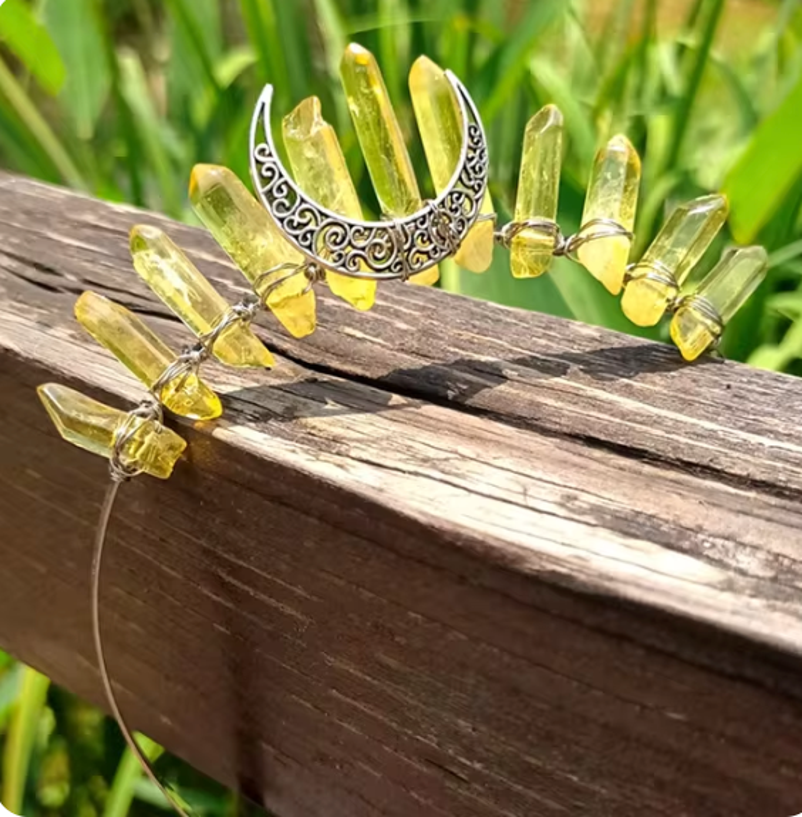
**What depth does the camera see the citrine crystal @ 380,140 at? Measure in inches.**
9.7 in

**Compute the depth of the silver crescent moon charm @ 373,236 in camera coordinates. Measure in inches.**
9.4 in

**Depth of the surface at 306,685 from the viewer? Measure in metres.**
0.225 m

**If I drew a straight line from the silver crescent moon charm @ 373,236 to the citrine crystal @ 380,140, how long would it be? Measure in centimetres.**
1.9 cm

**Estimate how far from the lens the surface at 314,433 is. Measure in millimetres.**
216 mm

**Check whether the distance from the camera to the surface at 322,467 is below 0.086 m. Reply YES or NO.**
NO

